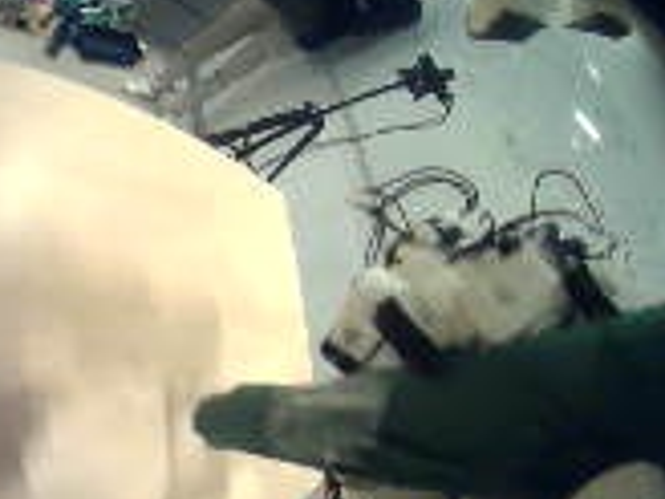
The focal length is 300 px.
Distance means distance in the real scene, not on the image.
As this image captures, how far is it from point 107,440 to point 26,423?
8.5 cm

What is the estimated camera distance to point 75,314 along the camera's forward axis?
21.7 cm

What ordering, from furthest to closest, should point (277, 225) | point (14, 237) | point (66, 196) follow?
point (277, 225) → point (66, 196) → point (14, 237)

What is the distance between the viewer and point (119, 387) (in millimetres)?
230

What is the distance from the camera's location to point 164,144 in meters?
0.445

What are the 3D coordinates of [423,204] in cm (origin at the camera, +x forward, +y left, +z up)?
(110.2, -30.5, 15.9)

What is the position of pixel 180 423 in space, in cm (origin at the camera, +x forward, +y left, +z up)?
(28.4, 17.4, -19.8)

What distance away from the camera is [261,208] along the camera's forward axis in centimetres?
69.4

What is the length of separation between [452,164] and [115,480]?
1287mm

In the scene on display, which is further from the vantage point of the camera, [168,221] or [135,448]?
[168,221]

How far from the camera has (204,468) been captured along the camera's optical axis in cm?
29.0

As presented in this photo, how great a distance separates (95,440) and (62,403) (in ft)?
0.163

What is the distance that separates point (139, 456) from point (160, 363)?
0.370 feet

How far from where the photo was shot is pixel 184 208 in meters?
0.437

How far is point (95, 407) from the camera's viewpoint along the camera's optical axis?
195 millimetres

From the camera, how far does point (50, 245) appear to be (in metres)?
0.219

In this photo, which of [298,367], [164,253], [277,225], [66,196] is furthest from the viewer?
[277,225]

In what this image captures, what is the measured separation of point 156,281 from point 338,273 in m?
0.952

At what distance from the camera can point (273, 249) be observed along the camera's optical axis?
2.260ft

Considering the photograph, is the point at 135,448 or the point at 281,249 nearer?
the point at 135,448

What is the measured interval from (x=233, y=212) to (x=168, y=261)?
8.68 inches

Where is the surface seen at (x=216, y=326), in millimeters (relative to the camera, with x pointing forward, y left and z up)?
(415, 166, -106)

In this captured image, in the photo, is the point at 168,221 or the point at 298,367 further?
the point at 298,367
